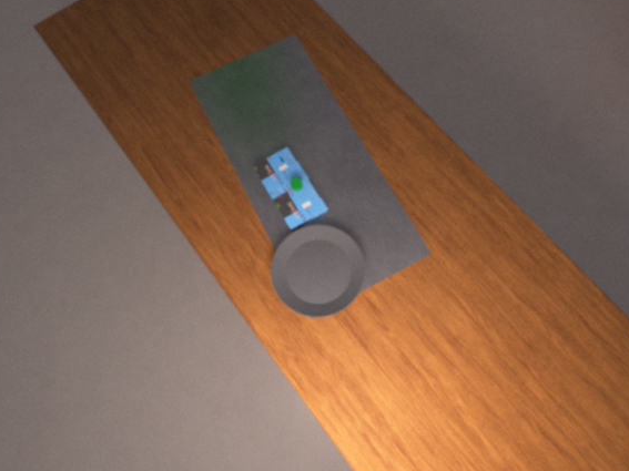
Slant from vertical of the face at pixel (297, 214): 90°
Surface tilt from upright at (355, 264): 60°
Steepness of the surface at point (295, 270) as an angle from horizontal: 0°
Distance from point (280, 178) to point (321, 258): 20 cm
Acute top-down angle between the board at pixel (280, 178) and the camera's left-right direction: 60°
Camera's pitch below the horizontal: 73°
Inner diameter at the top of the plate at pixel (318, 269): 19 cm
